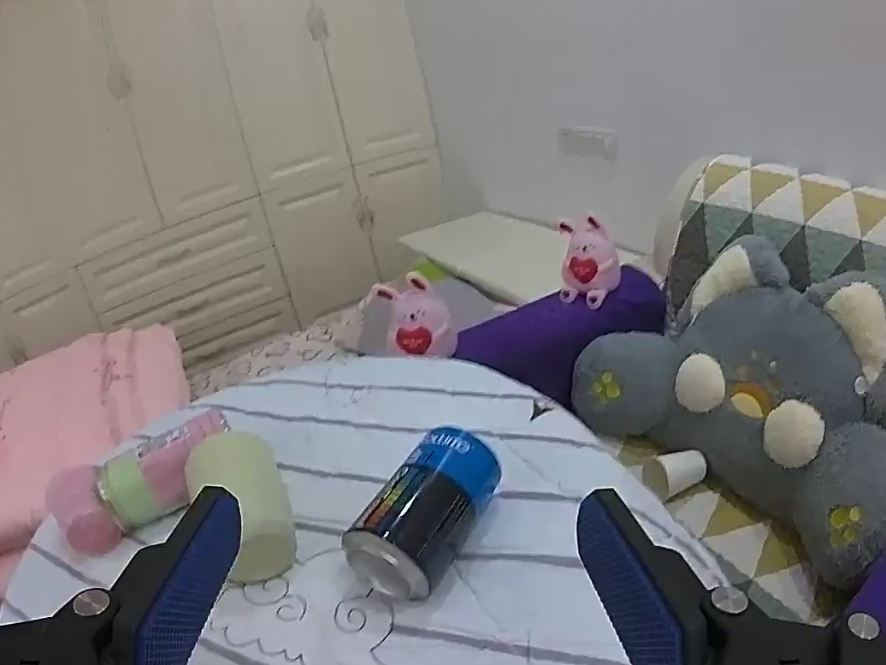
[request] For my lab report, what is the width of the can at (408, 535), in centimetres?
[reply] 6.1 cm.
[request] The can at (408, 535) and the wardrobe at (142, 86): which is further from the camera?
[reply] The wardrobe.
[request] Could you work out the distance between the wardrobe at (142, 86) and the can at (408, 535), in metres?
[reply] 1.987 m.
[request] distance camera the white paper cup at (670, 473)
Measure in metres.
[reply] 0.717 m.
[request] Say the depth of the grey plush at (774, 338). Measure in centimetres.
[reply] 61.4 cm.
